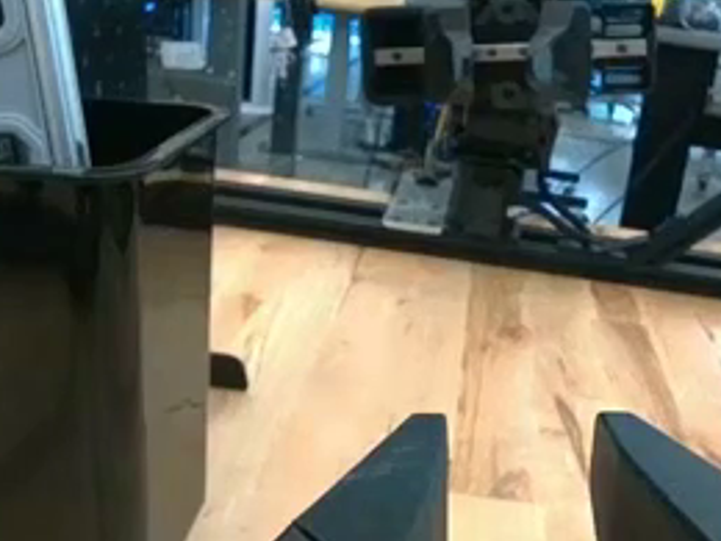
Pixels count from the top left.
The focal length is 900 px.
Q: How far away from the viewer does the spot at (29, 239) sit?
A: 22.7 cm
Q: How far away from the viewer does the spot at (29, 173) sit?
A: 21.7 cm
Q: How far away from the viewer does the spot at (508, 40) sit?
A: 57.0 cm
